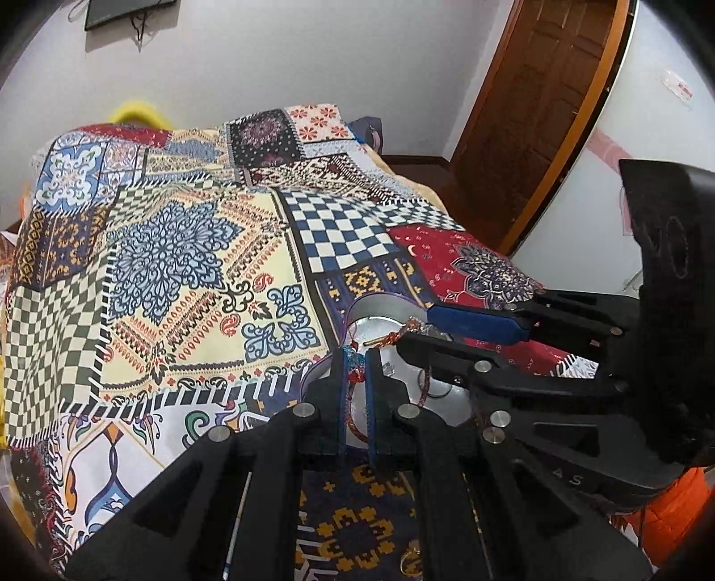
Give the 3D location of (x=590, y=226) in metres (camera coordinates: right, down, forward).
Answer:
(0.885, -0.235, 0.748)

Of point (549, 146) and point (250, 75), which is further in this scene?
point (549, 146)

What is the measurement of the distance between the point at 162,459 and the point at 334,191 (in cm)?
39.4

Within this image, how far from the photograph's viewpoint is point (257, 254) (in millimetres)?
204

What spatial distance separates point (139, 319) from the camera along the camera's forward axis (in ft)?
0.491

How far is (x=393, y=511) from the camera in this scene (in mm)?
114

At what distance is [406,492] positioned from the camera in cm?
12.3

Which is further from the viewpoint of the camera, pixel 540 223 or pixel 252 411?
pixel 540 223

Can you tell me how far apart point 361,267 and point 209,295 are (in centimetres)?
12.1

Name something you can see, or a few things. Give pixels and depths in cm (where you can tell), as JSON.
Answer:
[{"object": "round silver tin", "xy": [380, 308], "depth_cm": 17.4}, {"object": "red braided cord bracelet", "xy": [355, 373]}, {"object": "patchwork bedspread", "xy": [178, 267], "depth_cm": 17.7}]

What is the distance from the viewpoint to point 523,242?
1.060 meters

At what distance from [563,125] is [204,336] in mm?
1816

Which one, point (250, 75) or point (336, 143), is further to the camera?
point (250, 75)

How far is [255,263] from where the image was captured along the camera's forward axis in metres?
0.199

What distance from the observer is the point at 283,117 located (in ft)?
1.691

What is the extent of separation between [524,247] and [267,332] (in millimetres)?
1217

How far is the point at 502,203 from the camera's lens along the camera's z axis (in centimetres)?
159.9

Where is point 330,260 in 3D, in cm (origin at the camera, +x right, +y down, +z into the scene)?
(-2.3, -2.3, 22.7)
